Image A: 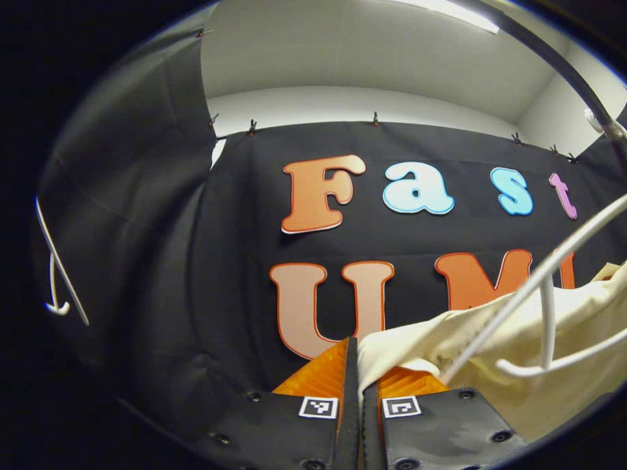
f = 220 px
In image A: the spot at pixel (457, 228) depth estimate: 53.1 cm
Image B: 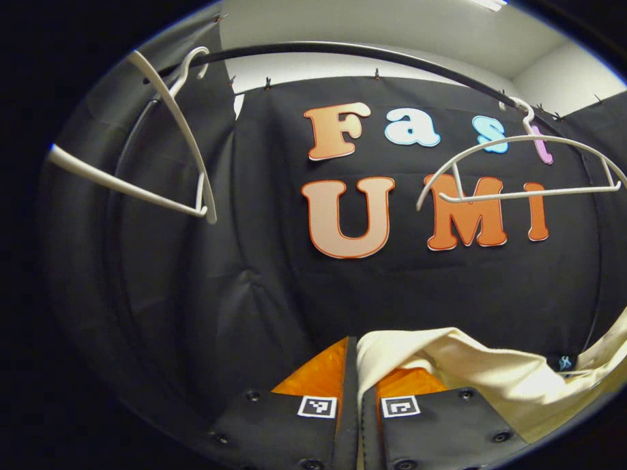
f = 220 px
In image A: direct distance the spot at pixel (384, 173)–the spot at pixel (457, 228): 31.2 cm
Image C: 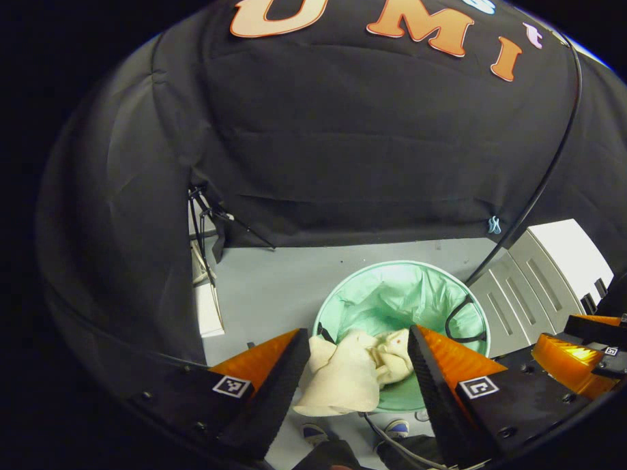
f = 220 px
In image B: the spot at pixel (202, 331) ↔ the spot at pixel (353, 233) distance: 64.3 cm
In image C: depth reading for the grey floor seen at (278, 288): 97.0 cm
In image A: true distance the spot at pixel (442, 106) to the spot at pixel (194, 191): 190.7 cm
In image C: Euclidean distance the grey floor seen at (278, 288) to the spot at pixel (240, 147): 69.3 cm
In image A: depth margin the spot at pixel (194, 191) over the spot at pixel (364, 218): 10.9 cm
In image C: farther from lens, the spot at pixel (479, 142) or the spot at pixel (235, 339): the spot at pixel (235, 339)
